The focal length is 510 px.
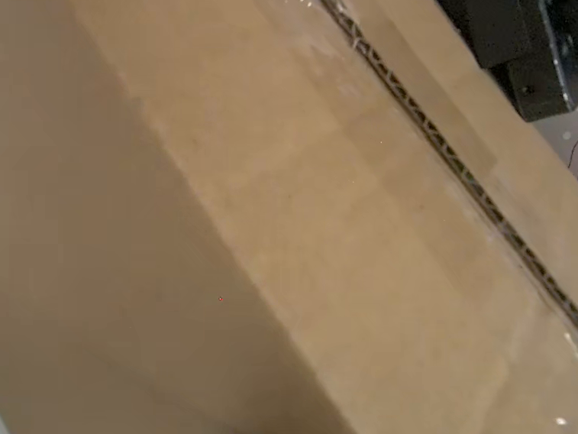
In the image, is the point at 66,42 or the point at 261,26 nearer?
the point at 66,42

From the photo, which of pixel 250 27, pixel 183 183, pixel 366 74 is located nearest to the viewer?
pixel 183 183

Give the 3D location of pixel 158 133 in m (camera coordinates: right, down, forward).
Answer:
(-0.021, -0.013, 0.080)

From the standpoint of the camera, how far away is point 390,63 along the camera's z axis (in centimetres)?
13.4

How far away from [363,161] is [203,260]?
0.041m

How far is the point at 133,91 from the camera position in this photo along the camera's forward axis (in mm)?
80

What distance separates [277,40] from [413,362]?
64 millimetres

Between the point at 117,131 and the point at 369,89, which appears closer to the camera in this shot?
the point at 117,131

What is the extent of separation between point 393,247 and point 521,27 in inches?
3.83

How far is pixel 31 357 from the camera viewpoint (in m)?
0.145

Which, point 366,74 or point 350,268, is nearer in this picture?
point 350,268

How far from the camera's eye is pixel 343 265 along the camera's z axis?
9.3 cm

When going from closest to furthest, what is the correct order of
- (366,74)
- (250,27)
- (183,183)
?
(183,183), (250,27), (366,74)

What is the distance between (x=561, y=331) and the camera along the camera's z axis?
12.9 centimetres

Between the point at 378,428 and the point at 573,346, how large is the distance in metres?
0.068

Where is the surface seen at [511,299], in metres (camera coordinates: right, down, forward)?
(0.047, 0.016, 0.121)

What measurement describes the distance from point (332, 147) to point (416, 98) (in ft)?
0.136

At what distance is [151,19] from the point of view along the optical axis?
0.289 feet

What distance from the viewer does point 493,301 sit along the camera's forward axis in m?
0.116

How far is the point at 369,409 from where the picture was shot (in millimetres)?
84

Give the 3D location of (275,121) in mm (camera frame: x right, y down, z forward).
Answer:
(-3, -17, 96)

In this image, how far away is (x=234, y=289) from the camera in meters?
0.083
